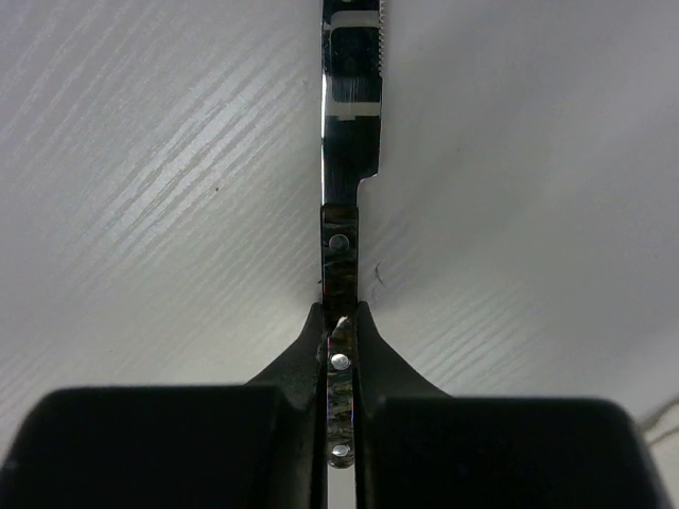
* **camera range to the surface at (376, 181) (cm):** 13
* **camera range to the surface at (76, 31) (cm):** 11
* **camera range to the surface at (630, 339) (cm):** 16
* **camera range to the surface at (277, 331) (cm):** 16
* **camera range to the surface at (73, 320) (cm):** 15
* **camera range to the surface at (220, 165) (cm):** 13
